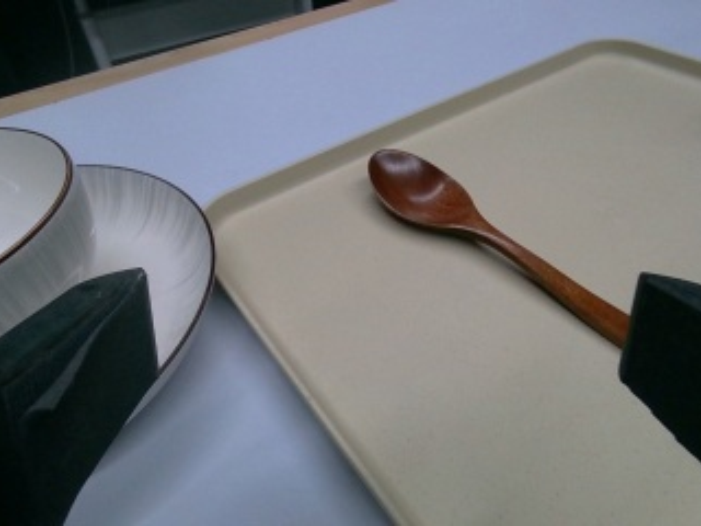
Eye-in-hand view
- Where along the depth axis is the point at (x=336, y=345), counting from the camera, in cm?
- 21.3 cm
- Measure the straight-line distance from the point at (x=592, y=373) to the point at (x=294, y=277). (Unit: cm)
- 14.2 cm
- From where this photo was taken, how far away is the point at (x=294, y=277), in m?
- 0.240 m
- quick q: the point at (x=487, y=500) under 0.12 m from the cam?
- no
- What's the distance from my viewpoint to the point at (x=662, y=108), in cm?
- 34.9 cm
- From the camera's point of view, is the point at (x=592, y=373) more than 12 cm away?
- yes
